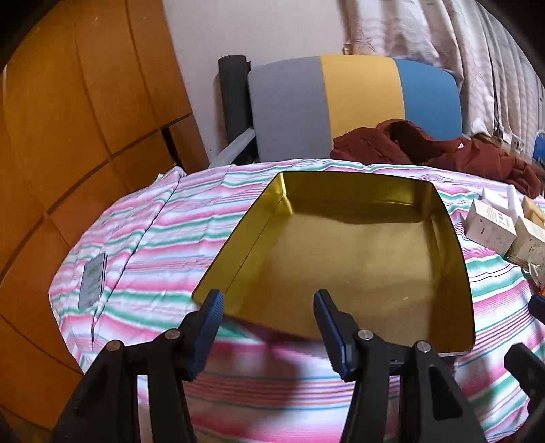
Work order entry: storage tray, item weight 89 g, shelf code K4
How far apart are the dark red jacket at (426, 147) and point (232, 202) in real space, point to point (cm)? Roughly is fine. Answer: 64 centimetres
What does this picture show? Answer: It shows an empty black-rimmed tray with a shiny gold-brown inside, resting on a striped bedspread with dark gripper fingers in front of it.
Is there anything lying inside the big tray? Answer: No, the tray is empty.
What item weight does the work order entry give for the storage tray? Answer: The entry gives an item weight of 89 g.
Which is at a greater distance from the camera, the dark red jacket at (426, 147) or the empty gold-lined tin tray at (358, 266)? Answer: the dark red jacket
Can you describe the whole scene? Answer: An empty, gold-brown-lined tray sits on a bed with a pink, green and white striped cover, in front of a grey, yellow and blue headboard. A dark red cloth lies near the headboard, and small boxes and other items are gathered at the right. Brown wooden panels stand at the left, and black gripper fingers reach in from the bottom.
